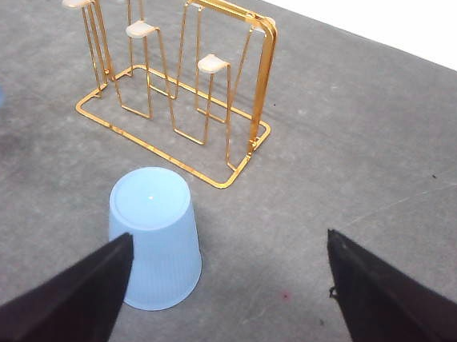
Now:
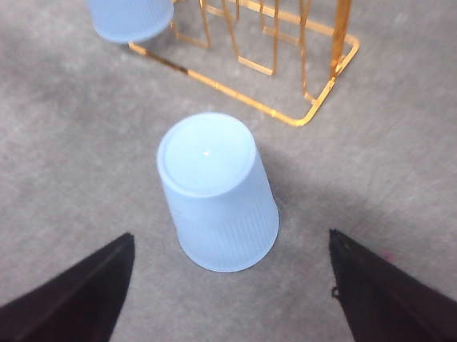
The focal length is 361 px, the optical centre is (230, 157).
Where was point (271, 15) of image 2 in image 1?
[204, 99]
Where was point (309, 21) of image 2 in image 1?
[233, 107]
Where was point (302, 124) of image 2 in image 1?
[224, 187]
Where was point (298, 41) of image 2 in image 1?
[224, 121]
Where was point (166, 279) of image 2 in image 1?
hidden
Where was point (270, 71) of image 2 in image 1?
[200, 142]
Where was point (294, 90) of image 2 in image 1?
[219, 159]
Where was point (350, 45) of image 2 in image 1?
[264, 129]
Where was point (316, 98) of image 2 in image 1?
[236, 167]
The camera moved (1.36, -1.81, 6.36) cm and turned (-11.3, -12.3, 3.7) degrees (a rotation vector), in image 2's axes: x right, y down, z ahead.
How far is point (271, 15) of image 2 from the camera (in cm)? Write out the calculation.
Same point in image 1: (204, 99)
Lens distortion: small
Without the rotation = (204, 99) rotated by (11.3, 12.3, -3.7) degrees = (276, 21)
Disparity in y = 21 - 15 = 6 px, too small to triangulate
Depth ≈ 41.6 cm
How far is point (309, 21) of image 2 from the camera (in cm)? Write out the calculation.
Same point in image 1: (233, 107)
Lens distortion: small
Without the rotation = (233, 107) rotated by (11.3, 12.3, -3.7) degrees = (308, 26)
Disparity in y = 26 - 21 = 5 px, too small to triangulate
Depth ≈ 40.6 cm
